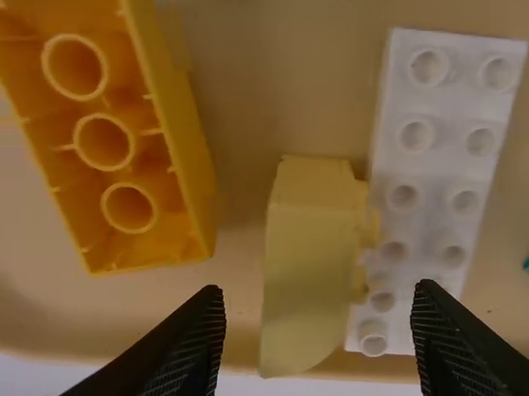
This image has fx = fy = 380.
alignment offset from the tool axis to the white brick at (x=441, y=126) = 32 millimeters to the right / 38 millimeters up
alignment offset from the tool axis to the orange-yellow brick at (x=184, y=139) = 32 millimeters to the left / 39 millimeters up
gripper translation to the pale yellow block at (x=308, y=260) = 3 millimeters to the left / 16 millimeters up / 3 millimeters back
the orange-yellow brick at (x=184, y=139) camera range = 90 millimeters
